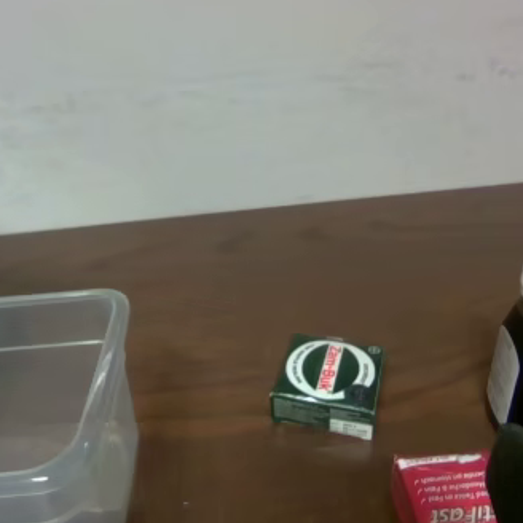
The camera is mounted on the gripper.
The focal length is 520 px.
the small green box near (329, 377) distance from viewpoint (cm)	32.1
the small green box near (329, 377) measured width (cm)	6.0
